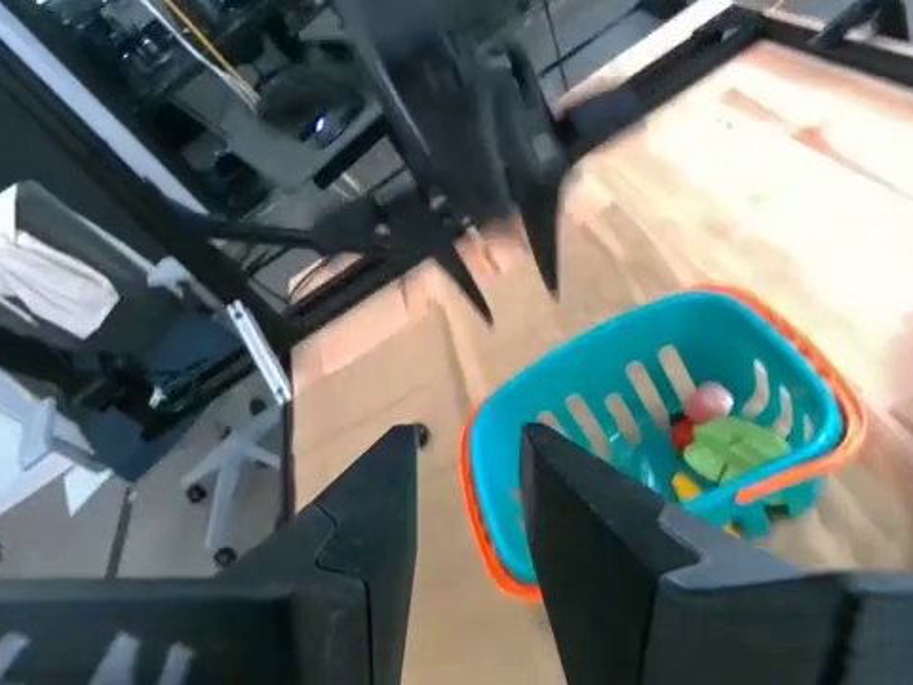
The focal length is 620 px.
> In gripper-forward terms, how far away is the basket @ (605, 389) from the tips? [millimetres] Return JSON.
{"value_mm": 348}
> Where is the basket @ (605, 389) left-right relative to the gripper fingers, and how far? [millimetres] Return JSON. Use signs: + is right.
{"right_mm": 136}
